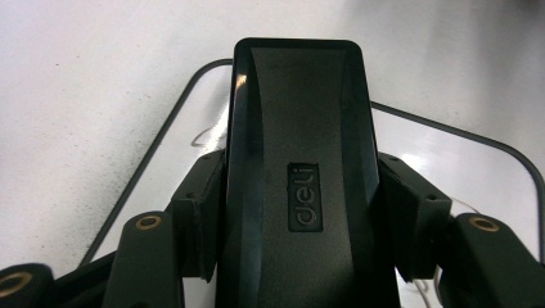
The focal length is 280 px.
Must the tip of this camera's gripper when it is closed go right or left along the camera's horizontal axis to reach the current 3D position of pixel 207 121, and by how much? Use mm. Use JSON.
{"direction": "left", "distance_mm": 39}

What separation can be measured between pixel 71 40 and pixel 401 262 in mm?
185

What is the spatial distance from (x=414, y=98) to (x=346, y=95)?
0.220 ft

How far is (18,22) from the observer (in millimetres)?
154

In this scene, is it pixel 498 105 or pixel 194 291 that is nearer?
pixel 194 291

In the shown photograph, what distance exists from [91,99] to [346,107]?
121mm

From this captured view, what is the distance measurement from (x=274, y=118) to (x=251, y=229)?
3.3cm

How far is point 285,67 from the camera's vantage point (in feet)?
0.304

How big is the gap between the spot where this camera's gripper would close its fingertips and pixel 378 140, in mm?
40

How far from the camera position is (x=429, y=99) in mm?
137

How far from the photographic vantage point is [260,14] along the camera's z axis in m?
0.158

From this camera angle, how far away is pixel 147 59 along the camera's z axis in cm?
14.5

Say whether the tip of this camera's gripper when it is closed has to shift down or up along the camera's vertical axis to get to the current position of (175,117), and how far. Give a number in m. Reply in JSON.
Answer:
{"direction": "up", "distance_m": 0.024}

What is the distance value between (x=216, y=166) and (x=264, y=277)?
0.033m

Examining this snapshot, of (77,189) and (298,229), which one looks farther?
(77,189)

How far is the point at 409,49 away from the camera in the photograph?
5.89 inches

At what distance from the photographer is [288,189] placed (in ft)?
0.251

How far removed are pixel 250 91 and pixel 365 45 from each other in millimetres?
93

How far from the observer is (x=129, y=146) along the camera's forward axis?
125 millimetres

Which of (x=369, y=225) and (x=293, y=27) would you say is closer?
(x=369, y=225)

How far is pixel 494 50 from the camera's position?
0.150 meters

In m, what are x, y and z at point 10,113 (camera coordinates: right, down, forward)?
(-0.124, -0.019, 0.132)

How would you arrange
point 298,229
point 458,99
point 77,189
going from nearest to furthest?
point 298,229
point 77,189
point 458,99

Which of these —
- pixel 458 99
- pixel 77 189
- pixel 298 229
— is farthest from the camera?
pixel 458 99

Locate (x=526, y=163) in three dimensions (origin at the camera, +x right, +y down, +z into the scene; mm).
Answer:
(108, 4, 118)

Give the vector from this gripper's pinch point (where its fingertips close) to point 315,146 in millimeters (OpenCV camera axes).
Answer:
(3, -10, -32)

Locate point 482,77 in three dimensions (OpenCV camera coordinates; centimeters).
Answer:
(10.8, -4.0, 14.3)
